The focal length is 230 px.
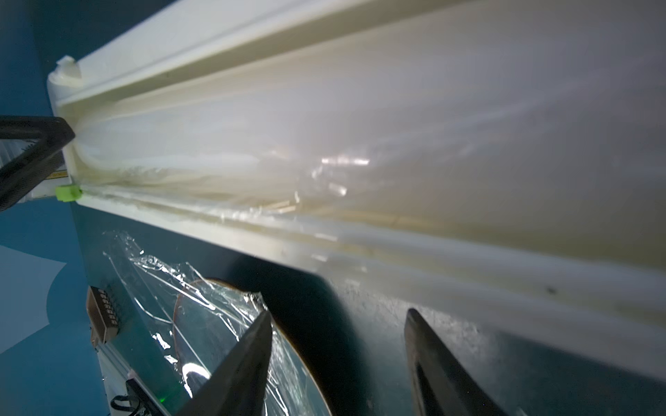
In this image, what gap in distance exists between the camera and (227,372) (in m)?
0.066

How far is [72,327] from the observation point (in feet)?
1.819

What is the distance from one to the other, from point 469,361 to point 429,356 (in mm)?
88

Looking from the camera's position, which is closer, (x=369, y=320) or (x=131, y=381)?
(x=369, y=320)

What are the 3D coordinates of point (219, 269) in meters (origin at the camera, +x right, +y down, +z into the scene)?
(-0.116, 0.066, 0.239)

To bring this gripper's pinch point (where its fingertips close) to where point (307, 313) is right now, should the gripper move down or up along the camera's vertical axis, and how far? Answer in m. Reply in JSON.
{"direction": "down", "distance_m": 0.035}

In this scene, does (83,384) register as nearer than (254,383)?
No

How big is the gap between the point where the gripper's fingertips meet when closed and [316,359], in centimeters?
12.5

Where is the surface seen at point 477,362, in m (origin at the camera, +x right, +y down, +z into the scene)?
(0.082, 0.084, 0.131)

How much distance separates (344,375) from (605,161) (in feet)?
0.637

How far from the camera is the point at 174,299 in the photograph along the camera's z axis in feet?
1.010

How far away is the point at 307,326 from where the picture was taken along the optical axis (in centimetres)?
19.4

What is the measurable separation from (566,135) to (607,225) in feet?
0.124

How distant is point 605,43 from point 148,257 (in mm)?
449

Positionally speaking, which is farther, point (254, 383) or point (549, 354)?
point (549, 354)

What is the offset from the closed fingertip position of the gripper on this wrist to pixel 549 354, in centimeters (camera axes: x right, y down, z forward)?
(10.5, 1.9, 1.8)

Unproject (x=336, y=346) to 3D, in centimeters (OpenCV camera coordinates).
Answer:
(0.4, 10.6, 18.2)

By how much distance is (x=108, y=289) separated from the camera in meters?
0.451

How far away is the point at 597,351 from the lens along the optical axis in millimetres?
104

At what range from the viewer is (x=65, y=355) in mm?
559

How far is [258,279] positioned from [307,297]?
54mm

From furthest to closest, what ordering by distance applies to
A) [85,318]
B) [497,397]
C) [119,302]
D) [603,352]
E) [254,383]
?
[85,318], [119,302], [497,397], [603,352], [254,383]

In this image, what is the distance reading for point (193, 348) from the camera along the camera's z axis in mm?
255

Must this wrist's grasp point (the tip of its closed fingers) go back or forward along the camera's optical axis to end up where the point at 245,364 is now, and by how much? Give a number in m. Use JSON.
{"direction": "back", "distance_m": 0.024}

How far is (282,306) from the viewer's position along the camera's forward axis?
0.671ft

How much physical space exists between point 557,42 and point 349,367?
21.0 centimetres

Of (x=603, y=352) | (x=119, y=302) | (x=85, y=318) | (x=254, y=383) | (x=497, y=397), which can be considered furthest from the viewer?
(x=85, y=318)
